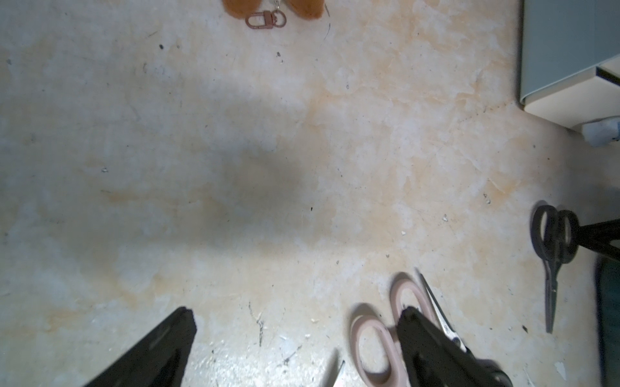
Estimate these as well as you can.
how far is the hand from the black-handled scissors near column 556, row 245 at the finger tips
I need it in centimetres.
~29cm.
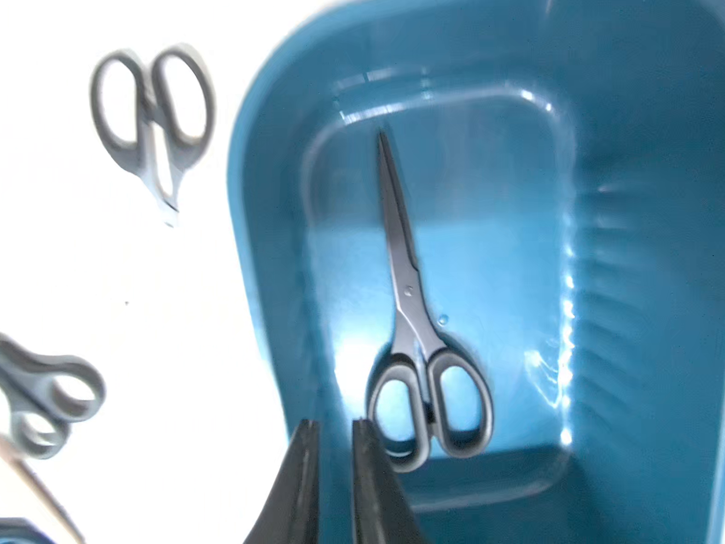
how far is the hand from the black-handled scissors near column 131, row 153 at the finger tips
I need it in centimetres.
~16cm.
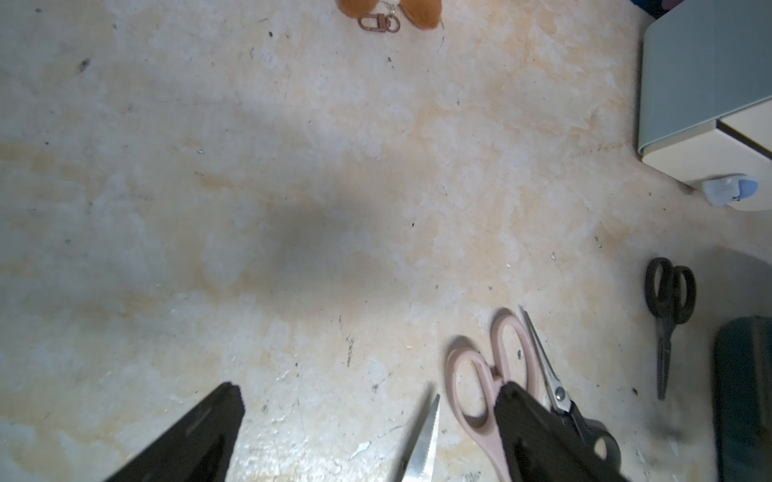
how far is the hand from the black-handled scissors near column 671, row 312 at the finger tips
I need it in centimetres.
~31cm.
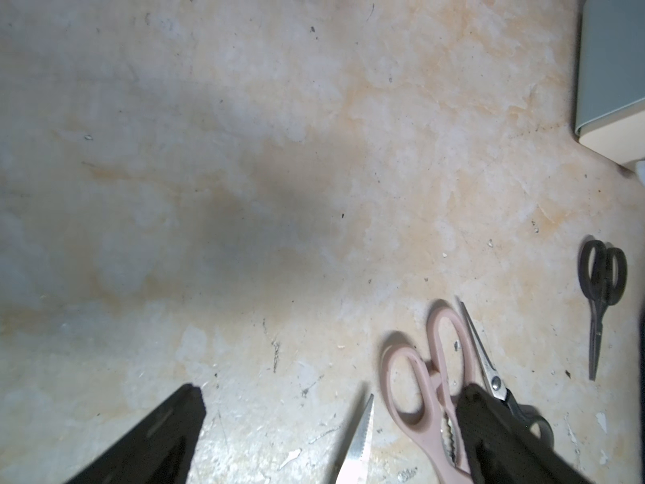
how far is the hand from the black-handled scissors near column 604, row 283 at the finger tips
I need it in centimetres.
~29cm.
